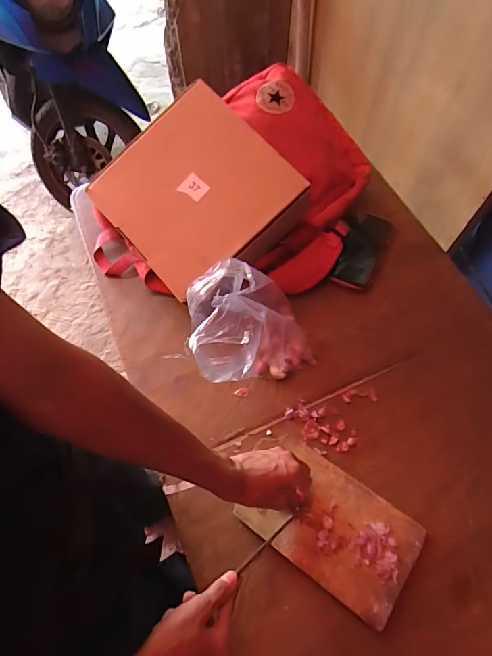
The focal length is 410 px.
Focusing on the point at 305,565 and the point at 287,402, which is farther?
the point at 287,402

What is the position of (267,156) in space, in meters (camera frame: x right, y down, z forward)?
(0.033, -0.260, 0.617)

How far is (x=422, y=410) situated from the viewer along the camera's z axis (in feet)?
2.064

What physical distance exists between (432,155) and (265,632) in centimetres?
106.2

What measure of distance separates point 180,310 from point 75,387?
0.424 meters

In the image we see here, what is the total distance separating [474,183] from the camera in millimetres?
973

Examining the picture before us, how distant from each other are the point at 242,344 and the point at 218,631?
301mm

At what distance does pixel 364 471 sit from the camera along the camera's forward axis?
0.585 metres

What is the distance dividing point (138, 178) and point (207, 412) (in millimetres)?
386

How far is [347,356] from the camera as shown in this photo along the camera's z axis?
665 millimetres

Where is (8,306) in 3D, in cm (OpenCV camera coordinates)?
(-15.2, -1.4, 26.0)

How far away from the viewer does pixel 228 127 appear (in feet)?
2.032

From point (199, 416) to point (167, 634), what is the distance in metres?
0.295

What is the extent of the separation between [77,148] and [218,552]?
146.0cm

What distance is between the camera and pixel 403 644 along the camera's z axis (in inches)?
19.37

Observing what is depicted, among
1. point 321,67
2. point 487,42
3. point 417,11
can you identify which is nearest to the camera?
point 487,42

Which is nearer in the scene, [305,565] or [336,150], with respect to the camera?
[305,565]

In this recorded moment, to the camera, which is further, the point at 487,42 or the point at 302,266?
the point at 487,42

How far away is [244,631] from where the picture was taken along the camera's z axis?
0.515m

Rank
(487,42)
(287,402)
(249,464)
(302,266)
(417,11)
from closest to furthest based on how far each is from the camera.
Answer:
(249,464), (287,402), (302,266), (487,42), (417,11)

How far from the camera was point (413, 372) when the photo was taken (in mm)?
652

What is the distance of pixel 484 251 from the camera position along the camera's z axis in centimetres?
105.2

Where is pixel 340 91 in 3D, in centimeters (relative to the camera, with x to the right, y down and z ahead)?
(28.1, -69.8, 120.1)
